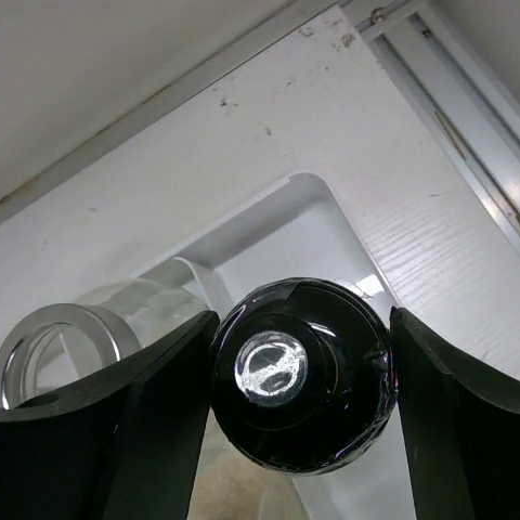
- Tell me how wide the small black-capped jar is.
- 2.1 inches
